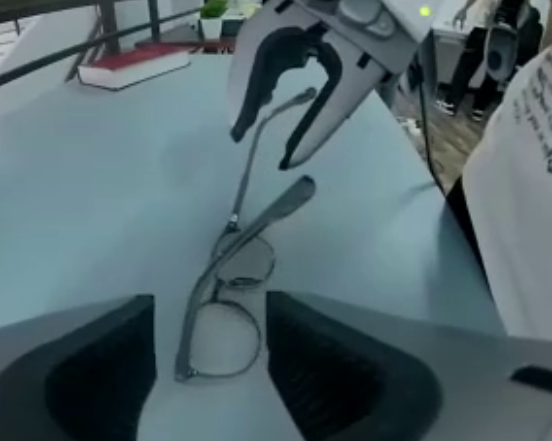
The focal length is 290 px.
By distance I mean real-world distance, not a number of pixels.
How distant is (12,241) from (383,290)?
368 mm

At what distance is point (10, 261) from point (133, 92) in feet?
1.682

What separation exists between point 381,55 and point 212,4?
1385 millimetres

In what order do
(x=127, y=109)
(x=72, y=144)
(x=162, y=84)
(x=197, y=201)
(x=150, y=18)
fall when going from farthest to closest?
(x=150, y=18) → (x=162, y=84) → (x=127, y=109) → (x=72, y=144) → (x=197, y=201)

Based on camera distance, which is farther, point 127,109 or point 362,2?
point 127,109

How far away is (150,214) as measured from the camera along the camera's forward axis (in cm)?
30.1

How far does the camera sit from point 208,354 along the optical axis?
203 millimetres

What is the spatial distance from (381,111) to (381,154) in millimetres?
198

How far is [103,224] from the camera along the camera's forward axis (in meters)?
0.280

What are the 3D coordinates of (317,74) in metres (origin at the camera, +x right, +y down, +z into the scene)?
(0.129, -0.401, 0.763)

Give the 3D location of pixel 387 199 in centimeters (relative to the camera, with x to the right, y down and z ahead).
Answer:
(13.6, -2.3, 35.9)

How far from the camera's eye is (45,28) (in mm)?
2101

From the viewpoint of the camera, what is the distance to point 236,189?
0.349 meters

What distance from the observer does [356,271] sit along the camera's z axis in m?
0.275

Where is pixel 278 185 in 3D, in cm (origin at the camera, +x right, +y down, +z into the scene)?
(0.4, -4.3, 36.2)

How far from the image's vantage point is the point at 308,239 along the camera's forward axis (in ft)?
0.978

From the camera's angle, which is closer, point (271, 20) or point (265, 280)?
point (271, 20)

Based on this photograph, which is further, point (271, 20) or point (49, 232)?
point (49, 232)

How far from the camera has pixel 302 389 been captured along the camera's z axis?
0.090 meters

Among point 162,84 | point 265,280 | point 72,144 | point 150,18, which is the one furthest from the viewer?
point 150,18

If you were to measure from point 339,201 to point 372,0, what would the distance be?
224 millimetres

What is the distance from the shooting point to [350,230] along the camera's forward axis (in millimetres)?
314

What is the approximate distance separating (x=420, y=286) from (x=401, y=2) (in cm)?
22.8
